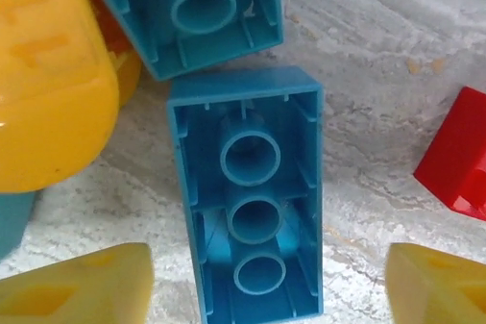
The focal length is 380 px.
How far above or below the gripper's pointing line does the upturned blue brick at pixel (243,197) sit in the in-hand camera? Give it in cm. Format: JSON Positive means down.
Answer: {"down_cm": -2.0}
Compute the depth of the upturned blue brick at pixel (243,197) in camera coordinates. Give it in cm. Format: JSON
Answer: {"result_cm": 8.4}
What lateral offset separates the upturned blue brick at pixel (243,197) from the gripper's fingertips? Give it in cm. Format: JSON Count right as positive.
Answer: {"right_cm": -0.6}
